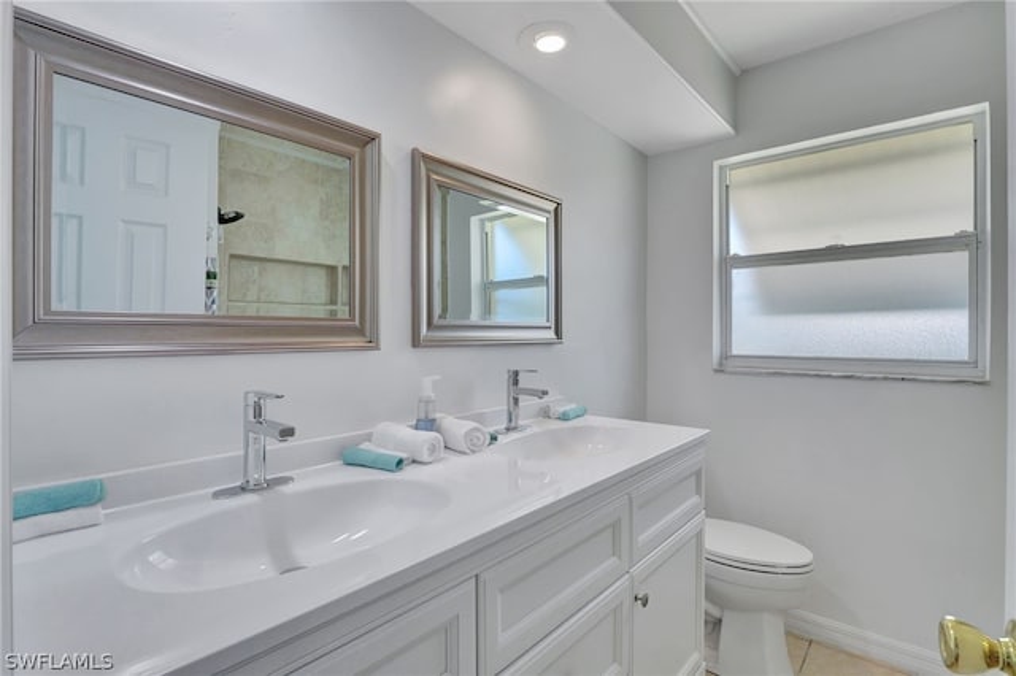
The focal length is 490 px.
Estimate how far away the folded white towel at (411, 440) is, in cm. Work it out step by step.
Endpoints: (371, 433), (443, 452)
Actual size ≈ 16.8 cm
Apparent size = √((443 − 371)² + (452 − 433)²) = 74 px
Distance = focal length × actual size ÷ apparent size = 490 × 16.8 ÷ 74 = 111.2 cm
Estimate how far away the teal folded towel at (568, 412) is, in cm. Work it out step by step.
Endpoints: (544, 410), (587, 410)
Actual size ≈ 14.6 cm
Apparent size = 587 − 544 = 43 px
Distance = focal length × actual size ÷ apparent size = 490 × 14.6 ÷ 43 = 166.4 cm
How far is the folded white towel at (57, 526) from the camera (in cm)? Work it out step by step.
Endpoints: (12, 533), (103, 512)
Actual size ≈ 13.5 cm
Apparent size = √((103 − 12)² + (533 − 512)²) = 93 px
Distance = focal length × actual size ÷ apparent size = 490 × 13.5 ÷ 93 = 71.1 cm
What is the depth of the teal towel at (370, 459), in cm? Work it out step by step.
Endpoints: (342, 453), (406, 463)
Actual size ≈ 14.0 cm
Apparent size = √((406 − 342)² + (463 − 453)²) = 65 px
Distance = focal length × actual size ÷ apparent size = 490 × 14.0 ÷ 65 = 105.5 cm
